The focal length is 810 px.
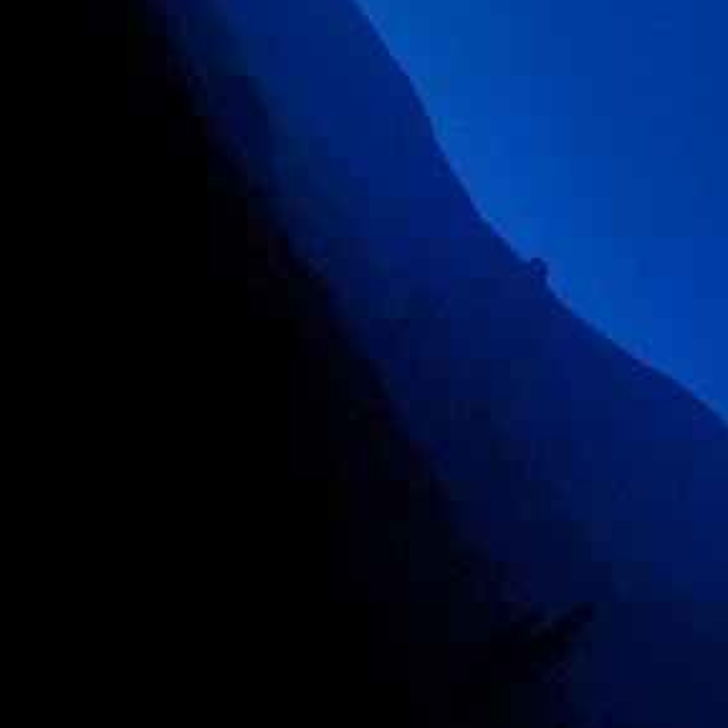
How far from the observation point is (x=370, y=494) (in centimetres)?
2305

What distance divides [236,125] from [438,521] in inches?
1315

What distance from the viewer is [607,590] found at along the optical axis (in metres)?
54.1

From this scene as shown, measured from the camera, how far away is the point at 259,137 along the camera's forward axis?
5355cm

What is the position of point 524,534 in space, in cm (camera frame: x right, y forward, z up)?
(1066, 5180, -1128)

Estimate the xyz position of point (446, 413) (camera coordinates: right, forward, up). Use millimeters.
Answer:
(6127, 59400, -3763)

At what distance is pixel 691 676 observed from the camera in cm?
4896

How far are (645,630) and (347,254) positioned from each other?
124 ft

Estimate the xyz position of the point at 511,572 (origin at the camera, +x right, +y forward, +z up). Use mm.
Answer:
(9010, 47257, -12659)

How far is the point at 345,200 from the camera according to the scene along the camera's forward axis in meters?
83.3

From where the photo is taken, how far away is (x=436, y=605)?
24130 mm

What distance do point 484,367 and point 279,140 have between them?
2508cm

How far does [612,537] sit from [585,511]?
365cm

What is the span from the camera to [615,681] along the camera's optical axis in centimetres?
4566

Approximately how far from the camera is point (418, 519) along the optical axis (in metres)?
25.3

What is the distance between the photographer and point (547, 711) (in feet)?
86.3
